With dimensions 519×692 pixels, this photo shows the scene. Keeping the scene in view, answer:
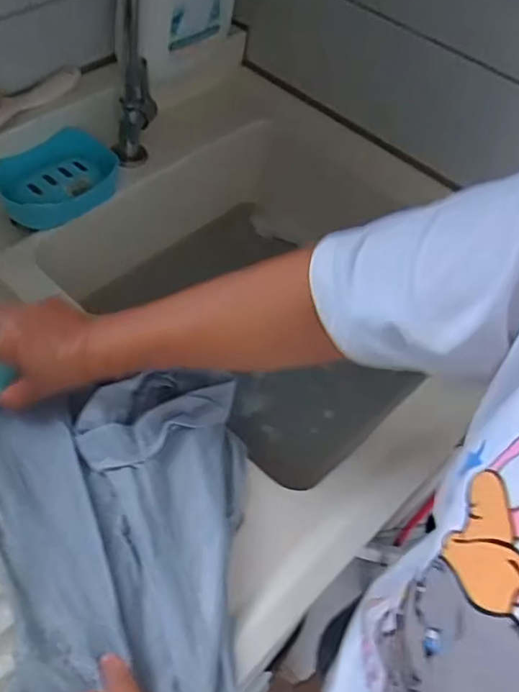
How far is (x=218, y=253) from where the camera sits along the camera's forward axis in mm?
879

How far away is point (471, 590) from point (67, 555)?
30.8 centimetres

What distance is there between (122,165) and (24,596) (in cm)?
53.6

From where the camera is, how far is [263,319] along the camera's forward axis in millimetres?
413

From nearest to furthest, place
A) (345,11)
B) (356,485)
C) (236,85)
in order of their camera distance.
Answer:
1. (356,485)
2. (345,11)
3. (236,85)

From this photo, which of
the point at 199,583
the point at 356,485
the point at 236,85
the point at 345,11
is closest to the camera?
the point at 199,583

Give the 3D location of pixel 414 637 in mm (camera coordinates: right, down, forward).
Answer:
(68, 135, 265)

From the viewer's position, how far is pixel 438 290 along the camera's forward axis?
0.311m

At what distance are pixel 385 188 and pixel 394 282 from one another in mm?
549

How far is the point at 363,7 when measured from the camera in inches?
29.87

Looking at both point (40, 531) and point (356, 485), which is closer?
point (40, 531)

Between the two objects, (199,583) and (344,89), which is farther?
(344,89)

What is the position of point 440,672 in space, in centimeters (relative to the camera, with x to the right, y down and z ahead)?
(7.1, 13.4, 23.6)

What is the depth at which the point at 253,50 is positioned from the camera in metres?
0.896

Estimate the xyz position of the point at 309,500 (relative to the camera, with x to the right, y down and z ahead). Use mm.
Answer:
(39, 140, 511)

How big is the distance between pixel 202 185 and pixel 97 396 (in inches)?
16.36

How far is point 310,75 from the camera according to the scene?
0.843m

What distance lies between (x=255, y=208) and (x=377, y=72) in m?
0.227

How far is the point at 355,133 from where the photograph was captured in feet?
2.671

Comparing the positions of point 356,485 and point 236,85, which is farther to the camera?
point 236,85

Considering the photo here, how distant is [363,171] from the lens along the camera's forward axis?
834mm

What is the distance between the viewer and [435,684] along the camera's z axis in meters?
0.238

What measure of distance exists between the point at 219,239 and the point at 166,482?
493mm
